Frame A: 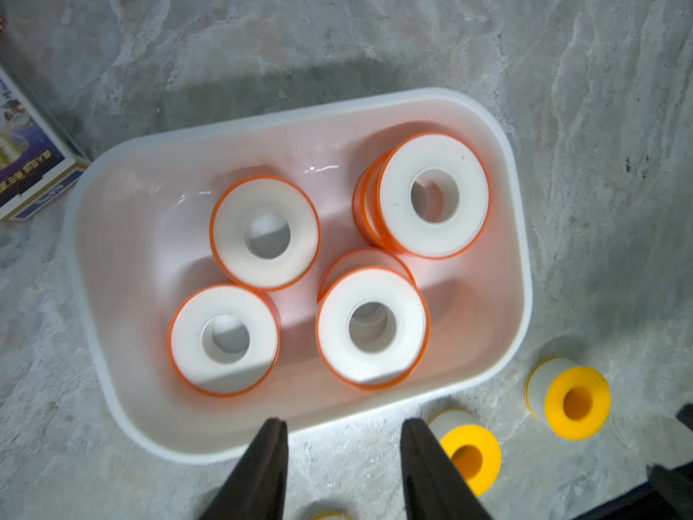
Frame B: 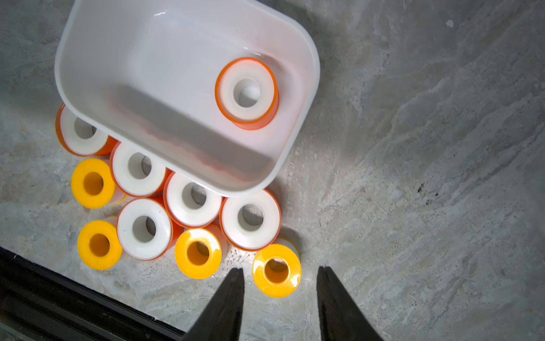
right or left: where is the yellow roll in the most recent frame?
left

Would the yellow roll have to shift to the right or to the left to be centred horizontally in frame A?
left

